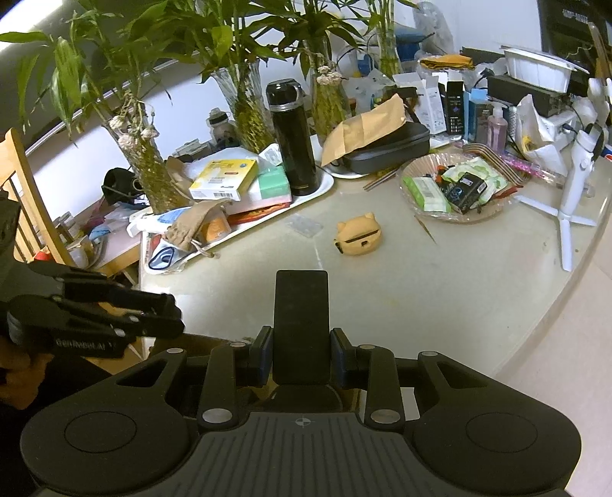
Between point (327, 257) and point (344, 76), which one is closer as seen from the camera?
point (327, 257)

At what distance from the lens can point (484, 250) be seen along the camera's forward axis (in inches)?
15.26

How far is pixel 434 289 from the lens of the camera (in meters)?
0.365

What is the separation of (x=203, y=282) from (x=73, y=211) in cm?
95.5

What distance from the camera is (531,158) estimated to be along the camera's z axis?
45.4cm

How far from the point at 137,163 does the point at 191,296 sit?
1.092 feet

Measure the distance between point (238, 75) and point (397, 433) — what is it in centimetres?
63.6

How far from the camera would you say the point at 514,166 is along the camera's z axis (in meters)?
0.477

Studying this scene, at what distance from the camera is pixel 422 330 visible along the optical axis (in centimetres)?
32.9

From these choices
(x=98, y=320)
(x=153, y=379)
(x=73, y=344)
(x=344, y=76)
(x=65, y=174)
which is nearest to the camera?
(x=153, y=379)

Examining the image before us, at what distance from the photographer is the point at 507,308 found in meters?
0.313

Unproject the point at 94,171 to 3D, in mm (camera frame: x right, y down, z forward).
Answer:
(-836, -380, 887)

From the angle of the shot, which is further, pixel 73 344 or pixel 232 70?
pixel 232 70

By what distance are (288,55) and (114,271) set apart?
801mm

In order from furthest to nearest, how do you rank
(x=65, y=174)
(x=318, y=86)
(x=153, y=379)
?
(x=65, y=174) > (x=318, y=86) > (x=153, y=379)

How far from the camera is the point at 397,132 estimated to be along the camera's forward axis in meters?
0.541

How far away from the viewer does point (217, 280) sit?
470mm

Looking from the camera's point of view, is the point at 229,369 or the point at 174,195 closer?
the point at 229,369

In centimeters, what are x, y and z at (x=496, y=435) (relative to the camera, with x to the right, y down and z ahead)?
(4.2, 3.7, 4.3)

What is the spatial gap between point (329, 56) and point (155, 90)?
684mm

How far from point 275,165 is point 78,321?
1.678 feet

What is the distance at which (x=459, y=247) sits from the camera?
0.404 meters

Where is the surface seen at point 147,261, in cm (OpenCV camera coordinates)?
(-31.2, -0.9, 51.8)
